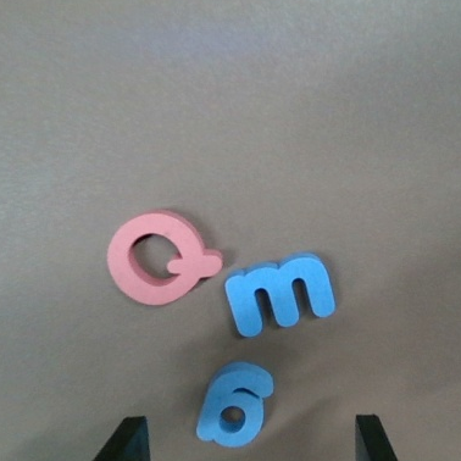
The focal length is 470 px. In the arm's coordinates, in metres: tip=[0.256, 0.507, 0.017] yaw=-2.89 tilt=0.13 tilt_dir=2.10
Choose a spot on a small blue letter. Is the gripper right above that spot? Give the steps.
Small blue letter: pixel (240, 384)
Going straight down, the gripper lands at: (252, 405)
Gap right in the picture ≈ -0.004 m
Gap up in the picture ≈ 0.008 m
Picture right, in the arm's axes = (cos(yaw), sin(yaw)) = (cos(-2.89), sin(-2.89)) = (-0.969, -0.249)
Picture up, in the arm's axes = (-sin(yaw), cos(yaw)) = (0.249, -0.969)
Move = gap right * picture right + gap up * picture up = -0.004 * (-0.969, -0.249) + 0.008 * (0.249, -0.969) = (0.006, -0.007) m
Target = tip + move = (0.256, 0.507) + (0.006, -0.007) = (0.262, 0.500) m
Length of the move = sqrt(0.006^2 + (-0.007)^2) = 0.009 m
Lined up (within 0.02 m)? 0.009 < 0.02, so yes
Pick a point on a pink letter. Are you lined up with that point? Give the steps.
Pink letter: pixel (195, 262)
Going straight down, the gripper lands at: (252, 405)
Gap right in the picture ≈ -0.018 m
Gap up in the picture ≈ 0.057 m
Picture right, in the arm's axes = (cos(yaw), sin(yaw)) = (cos(-2.89), sin(-2.89)) = (-0.969, -0.249)
Picture up, in the arm's axes = (-sin(yaw), cos(yaw)) = (0.249, -0.969)
Move = gap right * picture right + gap up * picture up = -0.018 * (-0.969, -0.249) + 0.057 * (0.249, -0.969) = (0.032, -0.051) m
Target = tip + move = (0.256, 0.507) + (0.032, -0.051) = (0.288, 0.456) m
Length of the move = sqrt(0.032^2 + (-0.051)^2) = 0.060 m
Lined up (within 0.02 m)? 0.060 >= 0.02, so no
